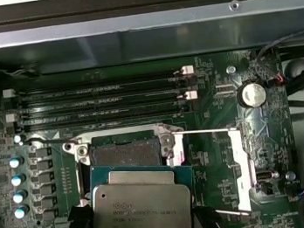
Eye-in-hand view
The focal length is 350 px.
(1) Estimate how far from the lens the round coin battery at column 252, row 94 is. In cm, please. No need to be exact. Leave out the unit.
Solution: 29
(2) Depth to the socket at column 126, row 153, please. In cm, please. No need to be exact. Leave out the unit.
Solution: 29
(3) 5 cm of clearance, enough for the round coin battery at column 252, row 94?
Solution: Yes.
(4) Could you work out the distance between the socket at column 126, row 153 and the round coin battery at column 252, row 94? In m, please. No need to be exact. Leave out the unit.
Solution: 0.12
